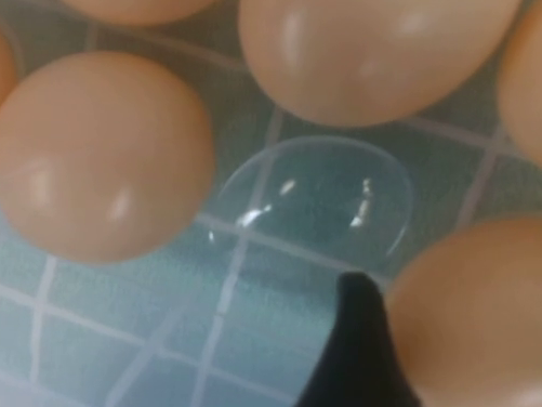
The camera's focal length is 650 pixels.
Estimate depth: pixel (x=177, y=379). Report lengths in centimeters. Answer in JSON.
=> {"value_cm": 17.9}
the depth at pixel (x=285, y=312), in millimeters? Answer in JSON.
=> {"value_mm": 166}
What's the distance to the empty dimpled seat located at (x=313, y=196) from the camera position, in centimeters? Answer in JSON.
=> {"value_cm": 15.4}
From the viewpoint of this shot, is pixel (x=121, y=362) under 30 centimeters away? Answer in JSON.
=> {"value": true}
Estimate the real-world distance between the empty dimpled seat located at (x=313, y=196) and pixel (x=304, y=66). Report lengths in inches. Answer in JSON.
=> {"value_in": 2.0}
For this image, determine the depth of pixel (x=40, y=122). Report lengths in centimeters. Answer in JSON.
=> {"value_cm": 12.4}
